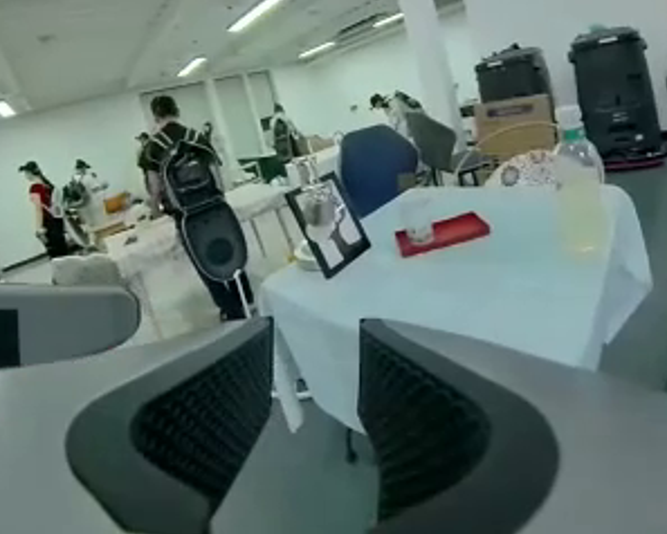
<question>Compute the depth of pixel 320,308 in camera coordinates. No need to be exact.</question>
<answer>0.6 meters.</answer>
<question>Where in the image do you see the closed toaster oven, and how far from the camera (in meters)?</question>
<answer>I don't see any closed toaster oven in this image.</answer>
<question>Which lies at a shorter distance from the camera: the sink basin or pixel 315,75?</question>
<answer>No sink basin in view, so I can't say.</answer>
